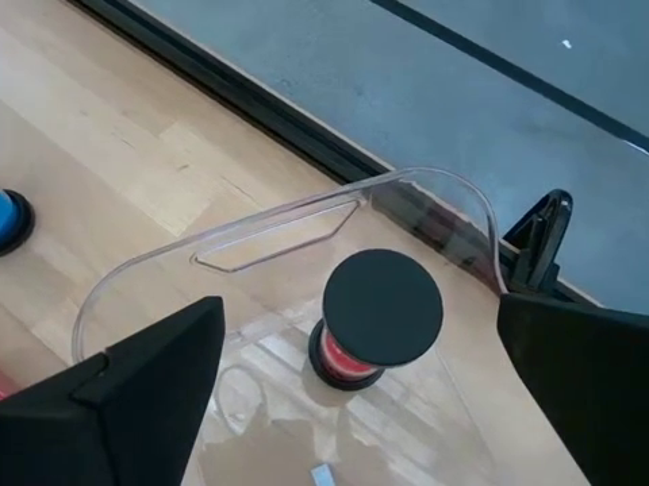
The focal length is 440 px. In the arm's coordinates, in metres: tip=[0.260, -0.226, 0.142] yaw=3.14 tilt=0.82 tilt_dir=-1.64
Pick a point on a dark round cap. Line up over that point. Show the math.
Dark round cap: at (383, 311)
Where the gripper would land: (343, 362)
Gap right in the image ≈ 0.015 m
Gap up in the image ≈ 0.019 m
Image right, in the arm's axes = (cos(yaw), sin(yaw)) = (cos(3.14), sin(3.14)) = (-1.000, 0.002)
Image up, in the arm's axes = (-sin(yaw), cos(yaw)) = (-0.002, -1.000)
Move = gap right × image right + gap up × image up = 0.015 × (-1.000, 0.002) + 0.019 × (-0.002, -1.000) = (-0.015, -0.019) m
Target = tip + move = (0.260, -0.226) + (-0.015, -0.019) = (0.245, -0.245) m
Length of the move = √((-0.015)² + (-0.019)²) = 0.024 m
Already lined up (within 0.02 m)? 0.024 ≥ 0.02, so no
